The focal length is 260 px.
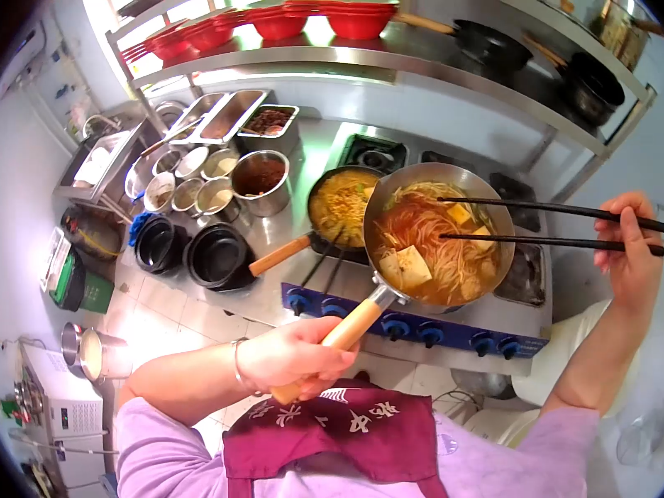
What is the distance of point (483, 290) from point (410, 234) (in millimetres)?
115

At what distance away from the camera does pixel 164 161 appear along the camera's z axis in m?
0.849

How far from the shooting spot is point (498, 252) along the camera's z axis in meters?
0.272

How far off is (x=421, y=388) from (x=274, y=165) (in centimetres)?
132.2

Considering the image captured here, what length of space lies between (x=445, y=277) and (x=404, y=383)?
1248 mm

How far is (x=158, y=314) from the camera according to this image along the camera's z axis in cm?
155.5

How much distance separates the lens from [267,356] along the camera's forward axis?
7.58 inches

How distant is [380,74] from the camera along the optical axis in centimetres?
75.6

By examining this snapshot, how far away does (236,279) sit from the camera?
0.648 m

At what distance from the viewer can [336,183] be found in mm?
570

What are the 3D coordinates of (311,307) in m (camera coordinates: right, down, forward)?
(-0.047, 0.134, 0.576)

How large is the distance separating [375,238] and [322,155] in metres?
0.845

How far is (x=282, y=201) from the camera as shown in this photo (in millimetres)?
794

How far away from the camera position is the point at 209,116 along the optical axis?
84.1 cm

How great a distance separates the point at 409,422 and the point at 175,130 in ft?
3.947

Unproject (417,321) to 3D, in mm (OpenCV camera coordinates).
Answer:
(191, 164, 537)

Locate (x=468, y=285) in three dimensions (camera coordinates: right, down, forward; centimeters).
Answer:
(15.7, 4.2, 26.4)
